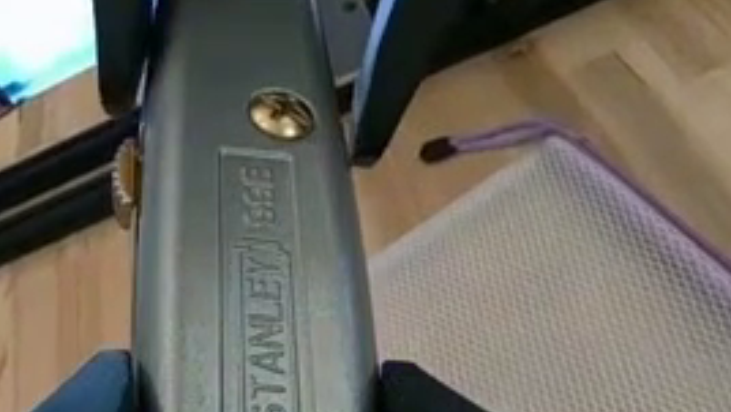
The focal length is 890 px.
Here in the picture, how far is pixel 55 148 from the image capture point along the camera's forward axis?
0.597 meters

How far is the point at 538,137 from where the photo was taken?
1.586ft

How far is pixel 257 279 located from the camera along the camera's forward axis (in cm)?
10.6

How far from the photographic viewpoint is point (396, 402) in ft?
0.309

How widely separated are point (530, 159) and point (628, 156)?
0.044 meters

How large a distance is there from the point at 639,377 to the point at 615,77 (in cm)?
18.3

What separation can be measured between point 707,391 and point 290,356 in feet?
0.992

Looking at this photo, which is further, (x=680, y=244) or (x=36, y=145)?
(x=36, y=145)

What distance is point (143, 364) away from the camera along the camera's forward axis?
0.098 meters

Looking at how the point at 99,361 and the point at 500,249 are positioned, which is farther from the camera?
the point at 500,249

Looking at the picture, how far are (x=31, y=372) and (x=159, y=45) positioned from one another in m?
0.405

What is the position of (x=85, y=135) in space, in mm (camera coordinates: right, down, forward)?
(-194, -50, 591)

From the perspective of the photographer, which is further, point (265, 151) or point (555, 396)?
point (555, 396)

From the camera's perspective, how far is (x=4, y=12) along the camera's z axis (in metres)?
2.909

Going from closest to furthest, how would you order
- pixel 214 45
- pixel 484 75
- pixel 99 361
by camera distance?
pixel 99 361, pixel 214 45, pixel 484 75

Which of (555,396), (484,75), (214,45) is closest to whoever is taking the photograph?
(214,45)

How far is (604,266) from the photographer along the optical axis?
41.5 centimetres

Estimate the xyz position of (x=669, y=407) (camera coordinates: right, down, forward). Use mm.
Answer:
(113, 78, 366)

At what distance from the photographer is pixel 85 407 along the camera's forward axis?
82 millimetres

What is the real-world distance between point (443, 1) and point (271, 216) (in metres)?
0.056

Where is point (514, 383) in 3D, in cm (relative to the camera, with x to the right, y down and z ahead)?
(5.9, 7.5, 38.8)

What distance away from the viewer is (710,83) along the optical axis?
0.477m
